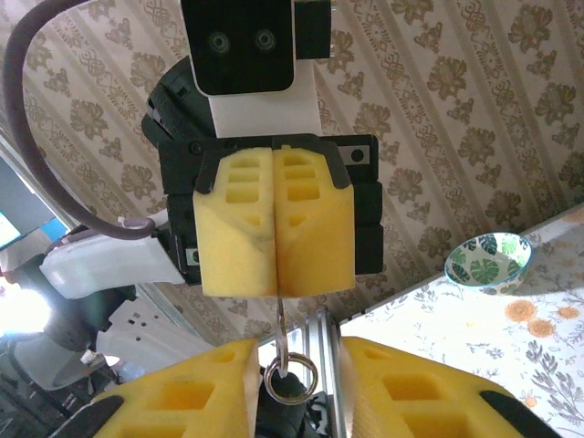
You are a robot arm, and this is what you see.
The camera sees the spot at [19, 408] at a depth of 2617mm.
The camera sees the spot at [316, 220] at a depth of 97mm.
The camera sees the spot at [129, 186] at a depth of 673mm.
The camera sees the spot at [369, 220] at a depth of 169mm.
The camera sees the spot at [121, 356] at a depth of 406mm.
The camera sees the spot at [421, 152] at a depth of 642mm.
